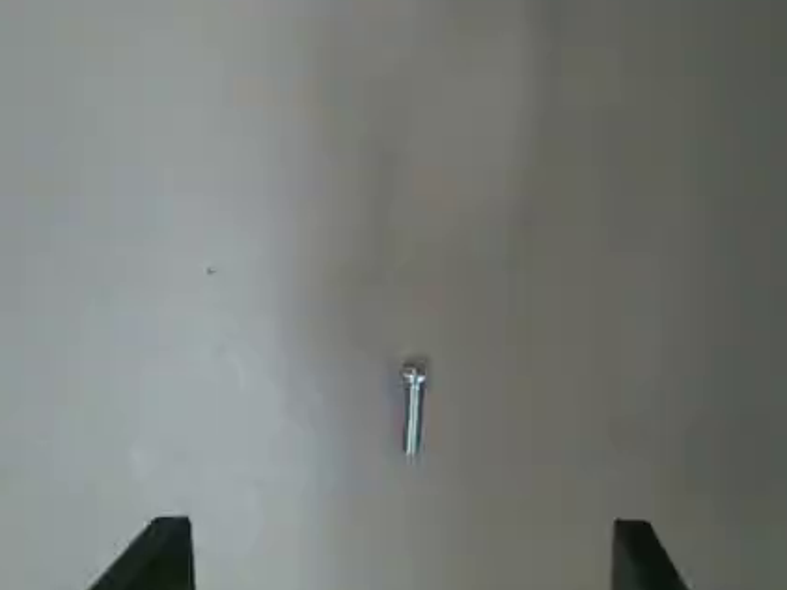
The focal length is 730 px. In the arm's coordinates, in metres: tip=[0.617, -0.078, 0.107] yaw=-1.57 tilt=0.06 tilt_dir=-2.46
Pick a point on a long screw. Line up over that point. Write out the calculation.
Long screw: at (411, 407)
Going straight down, the gripper lands at: (416, 384)
Gap right in the image ≈ -0.002 m
Gap up in the image ≈ -0.009 m
Image right, in the arm's axes = (cos(yaw), sin(yaw)) = (cos(-1.57), sin(-1.57)) = (0.001, -1.000)
Image up, in the arm's axes = (-sin(yaw), cos(yaw)) = (1.000, 0.001)
Move = gap right × image right + gap up × image up = -0.002 × (0.001, -1.000) + (-0.009) × (1.000, 0.001) = (-0.009, 0.002) m
Goal = tip + move = (0.617, -0.078) + (-0.009, 0.002) = (0.608, -0.076) m
Distance to move = √((-0.009)² + 0.002²) = 0.009 m
Lined up before moving (within 0.02 m)? 0.009 < 0.02, so yes
